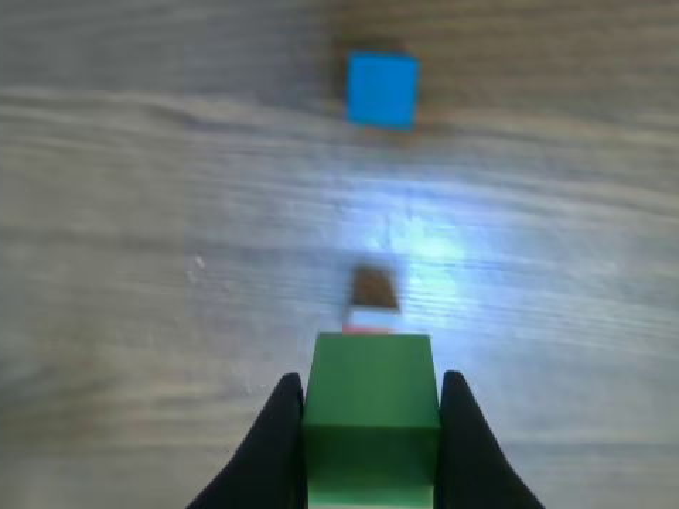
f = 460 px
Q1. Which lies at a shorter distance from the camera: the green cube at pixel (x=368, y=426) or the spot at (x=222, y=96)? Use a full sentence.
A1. From the camera's viewpoint, the closer of the green cube at pixel (x=368, y=426) and the spot at (x=222, y=96) is the green cube at pixel (x=368, y=426).

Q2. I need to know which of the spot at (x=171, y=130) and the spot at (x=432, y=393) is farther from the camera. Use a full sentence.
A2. Of the spot at (x=171, y=130) and the spot at (x=432, y=393), the more remote from the camera is the spot at (x=171, y=130).

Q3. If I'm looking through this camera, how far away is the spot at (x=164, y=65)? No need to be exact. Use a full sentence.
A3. Looking through the camera, the spot at (x=164, y=65) is about 22 cm away.

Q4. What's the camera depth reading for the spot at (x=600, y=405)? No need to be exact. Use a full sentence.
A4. From the lens, the spot at (x=600, y=405) is about 24 cm away.

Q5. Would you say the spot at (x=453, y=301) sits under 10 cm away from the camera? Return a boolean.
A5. false

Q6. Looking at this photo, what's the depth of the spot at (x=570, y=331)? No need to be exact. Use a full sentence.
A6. The spot at (x=570, y=331) appears at a camera distance of 23 cm.

